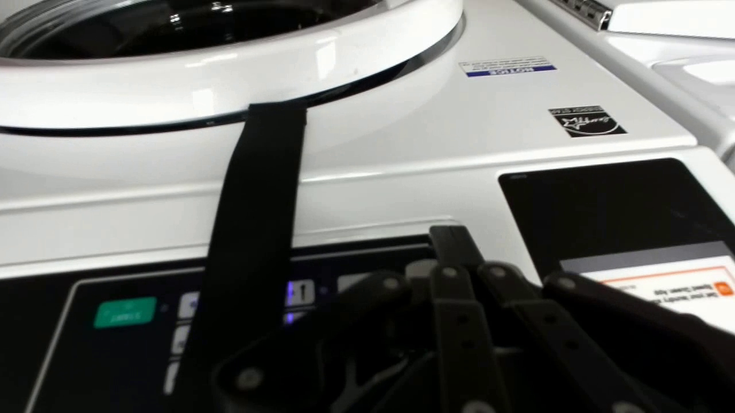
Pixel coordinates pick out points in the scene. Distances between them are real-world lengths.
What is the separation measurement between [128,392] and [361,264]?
10.2cm

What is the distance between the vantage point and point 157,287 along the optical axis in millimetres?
186

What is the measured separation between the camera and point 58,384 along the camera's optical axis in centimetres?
15.9

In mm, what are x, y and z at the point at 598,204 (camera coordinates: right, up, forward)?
(117, 2, 216)

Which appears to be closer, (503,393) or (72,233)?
(503,393)

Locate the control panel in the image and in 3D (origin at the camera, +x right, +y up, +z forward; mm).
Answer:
(123, 362), at (-96, -61, 165)

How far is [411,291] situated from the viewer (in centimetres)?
12.6

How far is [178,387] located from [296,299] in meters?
0.054

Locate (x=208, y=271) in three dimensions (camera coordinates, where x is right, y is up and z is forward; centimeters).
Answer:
(-7.1, -2.8, 18.6)

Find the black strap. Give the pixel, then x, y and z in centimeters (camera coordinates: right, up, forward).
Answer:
(252,186), at (-6.1, 1.1, 21.9)

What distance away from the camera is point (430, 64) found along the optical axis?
0.346 metres

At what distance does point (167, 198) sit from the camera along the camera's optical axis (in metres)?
0.223

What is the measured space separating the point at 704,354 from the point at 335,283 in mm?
129

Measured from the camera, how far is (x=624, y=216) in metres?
0.211

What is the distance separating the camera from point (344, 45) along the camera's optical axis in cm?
29.2

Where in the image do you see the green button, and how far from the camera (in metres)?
(123, 312), 0.178 metres

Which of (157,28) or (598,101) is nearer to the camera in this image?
(598,101)

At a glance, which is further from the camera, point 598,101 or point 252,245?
point 598,101

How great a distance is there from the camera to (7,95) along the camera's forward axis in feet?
0.856

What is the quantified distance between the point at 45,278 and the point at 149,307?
0.176ft
